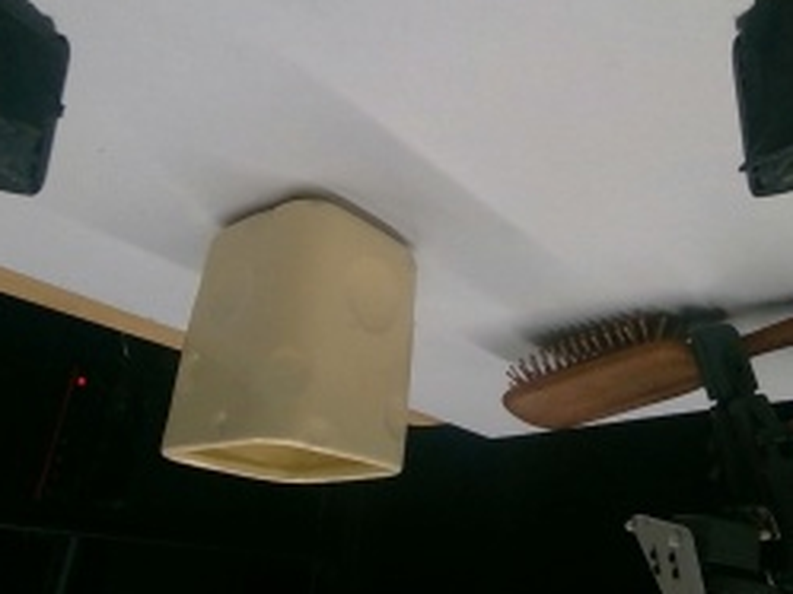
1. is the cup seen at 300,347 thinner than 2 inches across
No.
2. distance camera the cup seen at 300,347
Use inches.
~10.6 inches.
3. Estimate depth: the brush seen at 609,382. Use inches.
~16.6 inches.
